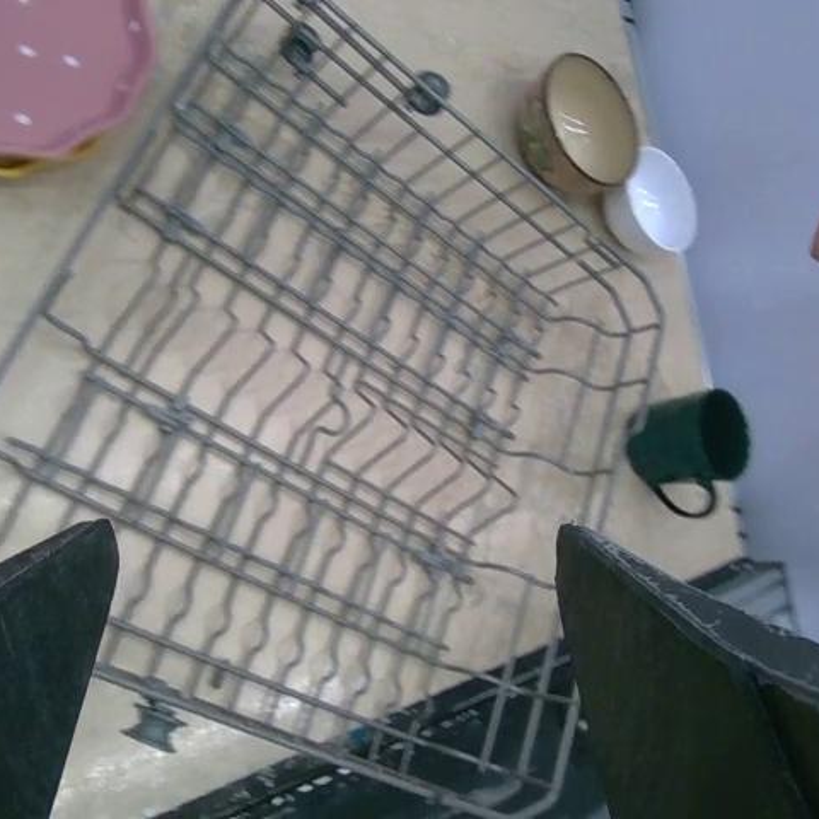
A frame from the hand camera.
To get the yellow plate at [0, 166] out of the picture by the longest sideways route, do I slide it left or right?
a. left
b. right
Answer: b. right
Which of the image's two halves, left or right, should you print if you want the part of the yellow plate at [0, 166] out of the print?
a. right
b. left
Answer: a. right
